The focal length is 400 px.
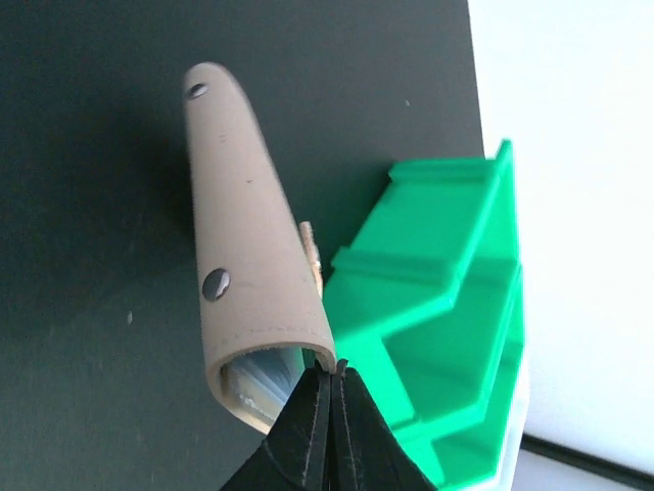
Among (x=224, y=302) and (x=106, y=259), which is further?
(x=106, y=259)

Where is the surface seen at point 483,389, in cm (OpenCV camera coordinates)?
(10.3, 9.3, 26.4)

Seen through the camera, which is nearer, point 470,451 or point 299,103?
point 299,103

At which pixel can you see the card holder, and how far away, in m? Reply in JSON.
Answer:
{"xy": [245, 246], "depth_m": 0.095}

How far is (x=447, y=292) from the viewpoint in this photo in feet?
0.630

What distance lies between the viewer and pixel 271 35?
0.191 meters

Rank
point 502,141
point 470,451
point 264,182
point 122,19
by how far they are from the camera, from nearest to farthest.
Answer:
point 264,182 → point 122,19 → point 502,141 → point 470,451

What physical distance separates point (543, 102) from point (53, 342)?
20.18 inches

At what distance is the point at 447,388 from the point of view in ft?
0.890

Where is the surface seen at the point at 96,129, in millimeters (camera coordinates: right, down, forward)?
(-76, -39, 130)

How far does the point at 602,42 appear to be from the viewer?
1.298 feet

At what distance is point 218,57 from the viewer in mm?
167

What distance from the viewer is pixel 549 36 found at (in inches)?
16.28

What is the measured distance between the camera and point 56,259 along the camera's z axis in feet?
0.405

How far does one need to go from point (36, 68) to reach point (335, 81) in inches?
6.19

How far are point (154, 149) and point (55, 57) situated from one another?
0.130ft

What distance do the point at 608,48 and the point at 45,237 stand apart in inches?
19.63

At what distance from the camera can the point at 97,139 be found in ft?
0.429
